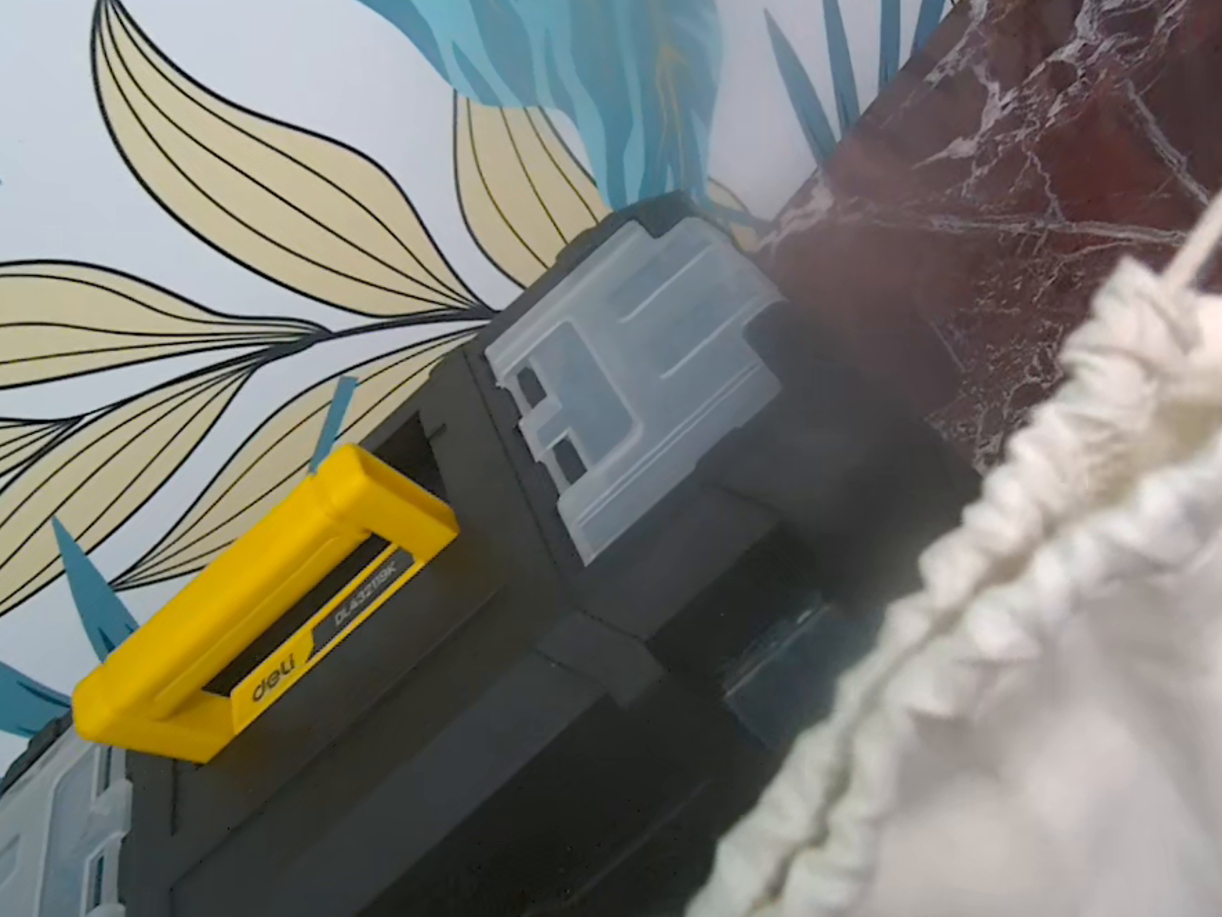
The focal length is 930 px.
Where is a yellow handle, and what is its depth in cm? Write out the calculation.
Pixel: (141, 706)
Edges: (118, 745), (410, 481)
Span in the image = √((410 - 118)² + (745 - 481)²) = 394 px
Physical span ≈ 12.5 cm
Distance = focal length · physical span / span in the image = 930 · 12.5 / 394 = 29.5 cm
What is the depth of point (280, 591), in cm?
30.0
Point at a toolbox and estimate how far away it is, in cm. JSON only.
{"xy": [445, 724], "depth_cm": 28.1}
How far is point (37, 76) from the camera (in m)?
0.405
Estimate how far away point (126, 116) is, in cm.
42.7
